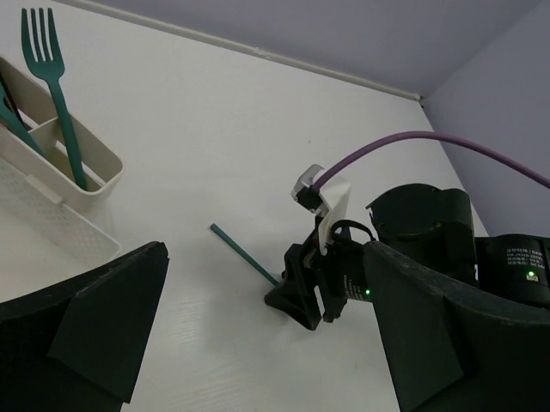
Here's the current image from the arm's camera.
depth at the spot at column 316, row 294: 388 mm
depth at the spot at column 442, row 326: 80 mm
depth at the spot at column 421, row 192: 260 mm
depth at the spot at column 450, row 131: 909 mm
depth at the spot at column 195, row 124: 490 mm
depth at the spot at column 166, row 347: 338 mm
